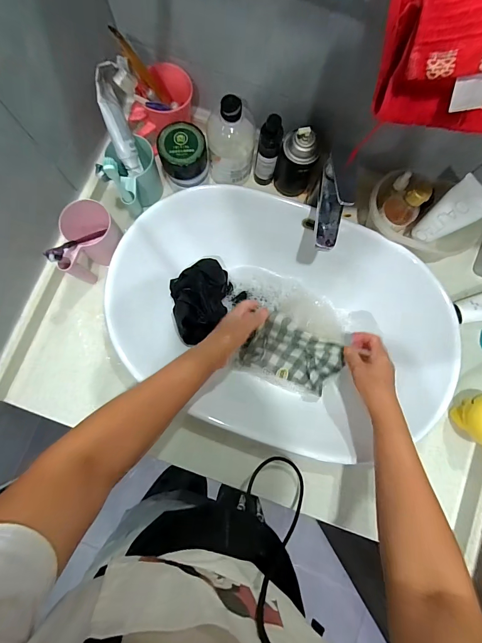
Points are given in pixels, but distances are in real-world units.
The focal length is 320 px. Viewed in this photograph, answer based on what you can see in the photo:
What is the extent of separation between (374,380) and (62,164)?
568 mm

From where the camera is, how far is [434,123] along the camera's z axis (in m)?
0.301

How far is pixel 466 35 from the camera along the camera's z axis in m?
0.236

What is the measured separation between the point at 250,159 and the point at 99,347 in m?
0.419

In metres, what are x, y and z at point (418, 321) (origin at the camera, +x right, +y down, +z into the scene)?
(0.307, 0.000, 0.557)

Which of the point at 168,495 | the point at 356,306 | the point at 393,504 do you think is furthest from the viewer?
the point at 168,495

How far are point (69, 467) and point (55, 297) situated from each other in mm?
370

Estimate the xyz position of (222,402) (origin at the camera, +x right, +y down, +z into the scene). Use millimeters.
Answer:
(-33, 140, 556)

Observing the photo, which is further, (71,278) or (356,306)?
(356,306)

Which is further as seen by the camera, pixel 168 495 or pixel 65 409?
pixel 168 495

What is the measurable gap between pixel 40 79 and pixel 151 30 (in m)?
0.179

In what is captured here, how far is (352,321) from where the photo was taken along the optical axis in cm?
64.0

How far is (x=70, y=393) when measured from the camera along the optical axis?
0.551m

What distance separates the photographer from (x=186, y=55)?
480mm

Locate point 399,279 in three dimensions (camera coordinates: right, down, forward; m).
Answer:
(0.279, -0.074, 0.569)

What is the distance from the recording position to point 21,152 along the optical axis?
41.6 cm

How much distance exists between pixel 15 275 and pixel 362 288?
587mm

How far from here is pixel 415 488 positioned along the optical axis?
1.216 ft

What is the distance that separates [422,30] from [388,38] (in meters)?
0.035

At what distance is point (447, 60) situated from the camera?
24.8 cm

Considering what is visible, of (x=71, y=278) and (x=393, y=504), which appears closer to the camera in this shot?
(x=393, y=504)

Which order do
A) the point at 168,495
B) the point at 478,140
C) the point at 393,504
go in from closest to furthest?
the point at 393,504, the point at 478,140, the point at 168,495

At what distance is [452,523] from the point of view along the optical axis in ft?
1.771
